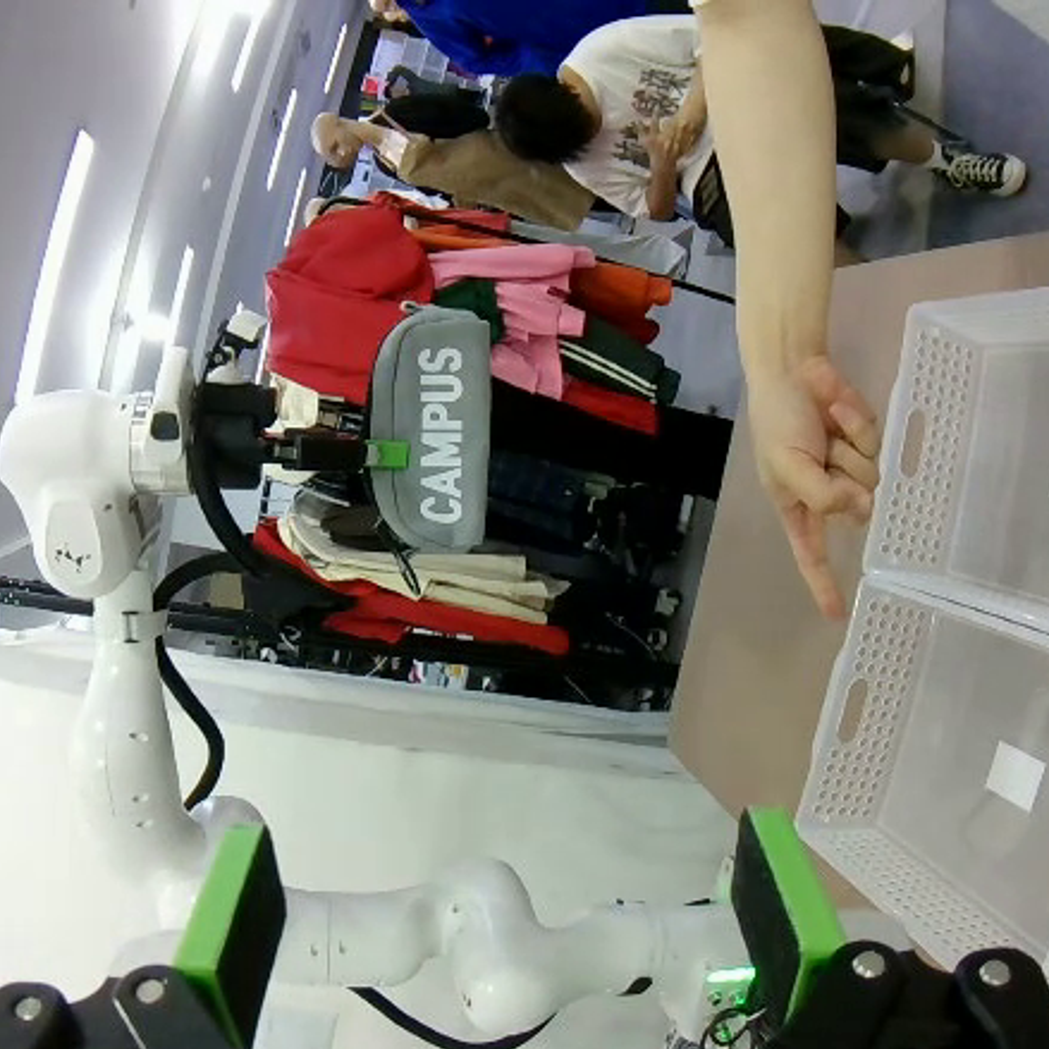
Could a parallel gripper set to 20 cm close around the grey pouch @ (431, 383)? yep
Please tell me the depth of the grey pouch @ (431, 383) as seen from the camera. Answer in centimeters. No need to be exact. About 71 cm.
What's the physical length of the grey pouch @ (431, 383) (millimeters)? Roughly 205 mm at its longest.
